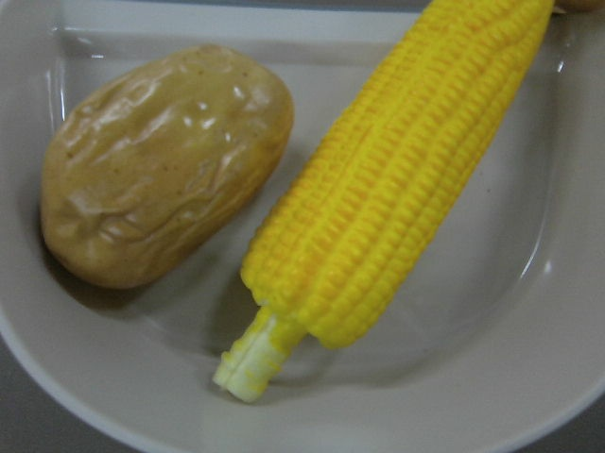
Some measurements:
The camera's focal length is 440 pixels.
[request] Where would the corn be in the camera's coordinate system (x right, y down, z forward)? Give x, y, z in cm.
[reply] [1.0, 0.5, 13.5]
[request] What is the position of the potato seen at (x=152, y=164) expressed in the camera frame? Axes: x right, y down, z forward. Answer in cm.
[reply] [-4.5, -1.9, 13.2]
